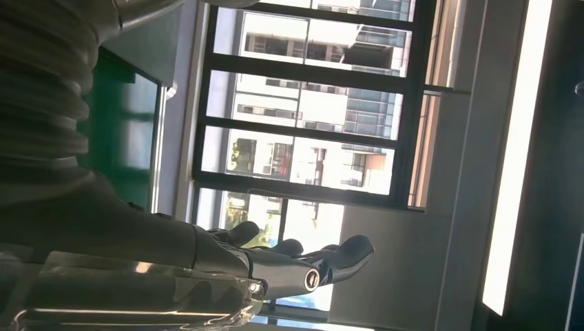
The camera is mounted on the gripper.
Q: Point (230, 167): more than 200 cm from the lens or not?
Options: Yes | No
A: Yes
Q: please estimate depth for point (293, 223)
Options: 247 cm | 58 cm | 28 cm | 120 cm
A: 247 cm
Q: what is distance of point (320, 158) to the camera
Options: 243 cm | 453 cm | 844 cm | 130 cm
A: 243 cm
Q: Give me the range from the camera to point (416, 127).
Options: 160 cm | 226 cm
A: 226 cm
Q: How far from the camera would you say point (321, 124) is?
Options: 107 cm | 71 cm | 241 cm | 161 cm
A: 241 cm
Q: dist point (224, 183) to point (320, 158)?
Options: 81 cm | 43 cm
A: 81 cm
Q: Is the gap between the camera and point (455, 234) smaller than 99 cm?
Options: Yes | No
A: No
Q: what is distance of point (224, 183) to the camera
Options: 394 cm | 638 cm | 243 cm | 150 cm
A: 243 cm
